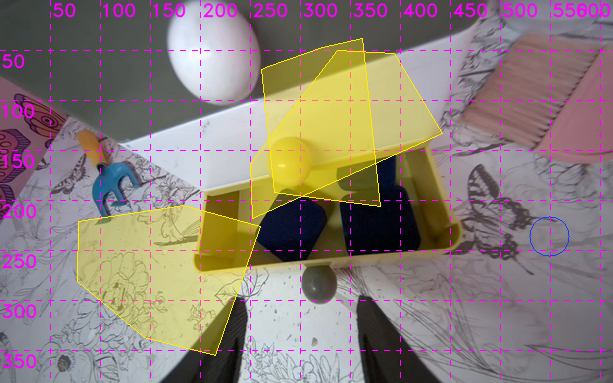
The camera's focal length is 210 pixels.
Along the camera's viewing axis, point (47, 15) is 71 mm out.
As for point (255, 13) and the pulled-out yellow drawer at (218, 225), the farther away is the pulled-out yellow drawer at (218, 225).
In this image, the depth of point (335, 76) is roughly 97 mm.
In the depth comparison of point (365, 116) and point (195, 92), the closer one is point (195, 92).
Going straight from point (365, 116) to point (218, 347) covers 118 mm.
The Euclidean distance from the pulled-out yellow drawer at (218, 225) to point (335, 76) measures 173 mm.
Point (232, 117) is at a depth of 114 mm.
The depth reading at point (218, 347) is 69 mm.
